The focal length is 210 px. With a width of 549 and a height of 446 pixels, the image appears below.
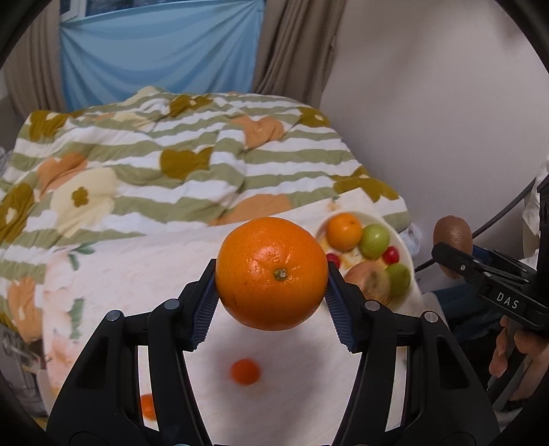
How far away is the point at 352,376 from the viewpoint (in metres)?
0.210

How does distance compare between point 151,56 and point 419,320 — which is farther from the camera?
point 151,56

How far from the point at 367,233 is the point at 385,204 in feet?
1.059

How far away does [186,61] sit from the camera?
0.987 meters

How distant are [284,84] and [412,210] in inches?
42.53

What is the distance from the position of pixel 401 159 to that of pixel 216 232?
0.835 m

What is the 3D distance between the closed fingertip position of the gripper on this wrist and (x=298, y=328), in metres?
0.176

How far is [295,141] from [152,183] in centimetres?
57.1

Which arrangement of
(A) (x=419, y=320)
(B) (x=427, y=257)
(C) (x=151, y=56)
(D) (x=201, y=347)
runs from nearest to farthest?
(A) (x=419, y=320)
(D) (x=201, y=347)
(B) (x=427, y=257)
(C) (x=151, y=56)

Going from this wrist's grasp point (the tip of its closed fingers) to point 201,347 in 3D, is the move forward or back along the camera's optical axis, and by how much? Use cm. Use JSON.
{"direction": "forward", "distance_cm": 8.0}

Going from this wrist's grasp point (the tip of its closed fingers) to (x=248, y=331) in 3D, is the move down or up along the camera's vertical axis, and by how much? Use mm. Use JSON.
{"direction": "down", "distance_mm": 120}

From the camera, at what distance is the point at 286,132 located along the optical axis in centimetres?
86.9

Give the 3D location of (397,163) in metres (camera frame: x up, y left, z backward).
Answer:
(0.206, -0.555, -0.808)

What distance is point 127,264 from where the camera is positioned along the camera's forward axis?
0.250m

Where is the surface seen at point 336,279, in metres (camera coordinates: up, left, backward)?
(-0.032, -0.030, -0.092)

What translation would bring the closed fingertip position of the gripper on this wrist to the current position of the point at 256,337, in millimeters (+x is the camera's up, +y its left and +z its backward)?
(-127, 22, -103)

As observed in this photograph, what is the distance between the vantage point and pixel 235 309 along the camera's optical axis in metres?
0.086

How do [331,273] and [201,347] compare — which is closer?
[331,273]

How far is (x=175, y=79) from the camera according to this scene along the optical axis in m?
1.048

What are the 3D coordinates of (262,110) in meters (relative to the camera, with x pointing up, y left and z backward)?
(0.494, 0.054, -0.966)

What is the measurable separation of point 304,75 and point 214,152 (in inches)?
38.21

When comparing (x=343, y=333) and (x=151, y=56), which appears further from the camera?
(x=151, y=56)

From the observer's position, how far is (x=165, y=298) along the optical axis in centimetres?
23.8

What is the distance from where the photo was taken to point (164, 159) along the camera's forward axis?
58.5 cm

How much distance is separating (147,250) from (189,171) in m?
0.380

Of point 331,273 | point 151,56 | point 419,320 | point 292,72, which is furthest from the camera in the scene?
point 292,72

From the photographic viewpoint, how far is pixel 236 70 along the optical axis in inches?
45.98
